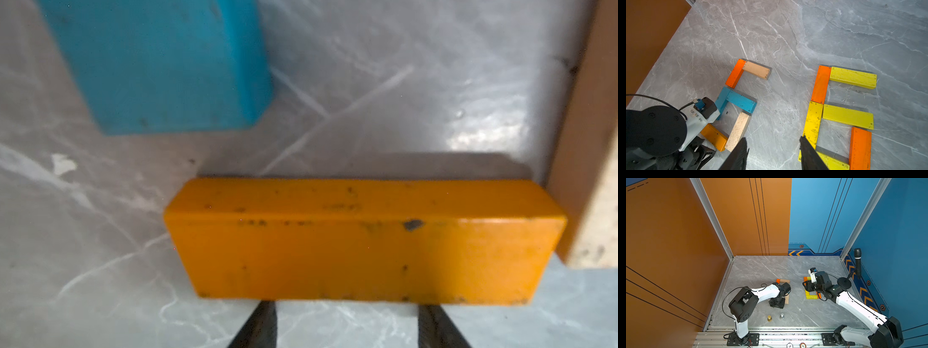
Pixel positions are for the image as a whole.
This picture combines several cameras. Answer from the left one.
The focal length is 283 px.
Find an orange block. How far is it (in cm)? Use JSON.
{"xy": [361, 247], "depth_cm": 6.4}
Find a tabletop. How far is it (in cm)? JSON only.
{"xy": [414, 54], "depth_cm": 5.8}
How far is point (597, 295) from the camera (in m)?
0.09
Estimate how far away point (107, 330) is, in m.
0.11
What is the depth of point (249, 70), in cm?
4.9
